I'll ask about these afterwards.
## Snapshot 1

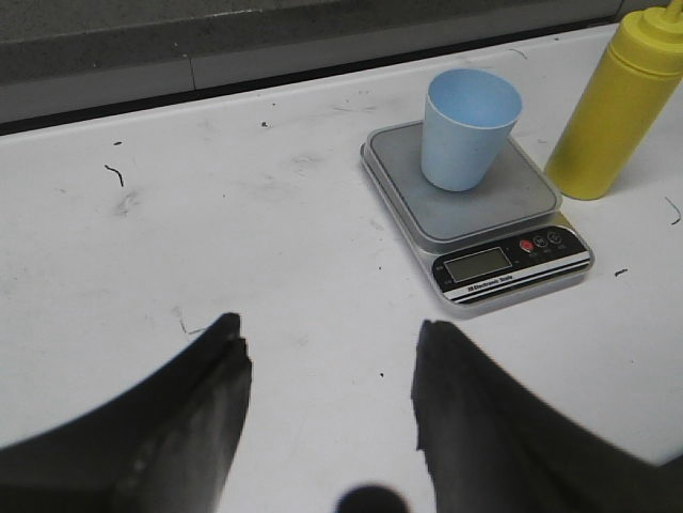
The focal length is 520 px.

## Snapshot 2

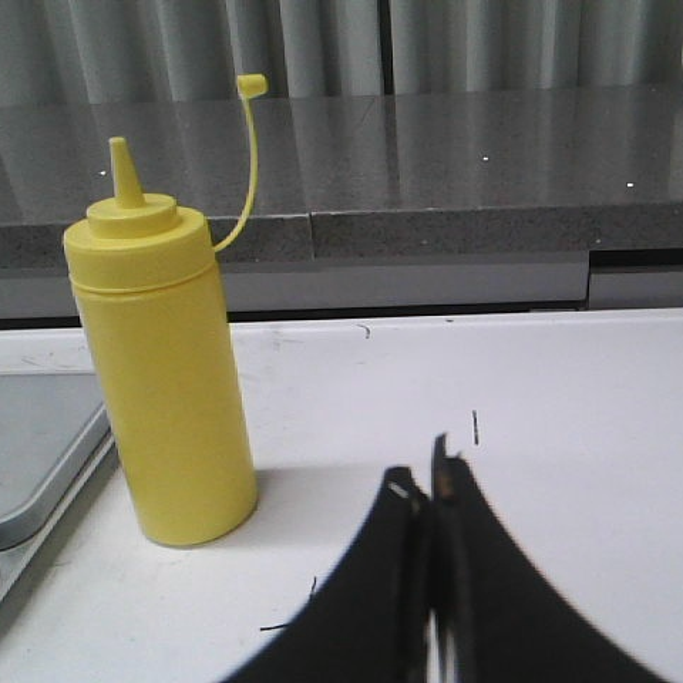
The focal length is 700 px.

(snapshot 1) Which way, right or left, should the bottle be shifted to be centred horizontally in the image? Left
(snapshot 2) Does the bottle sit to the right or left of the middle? Left
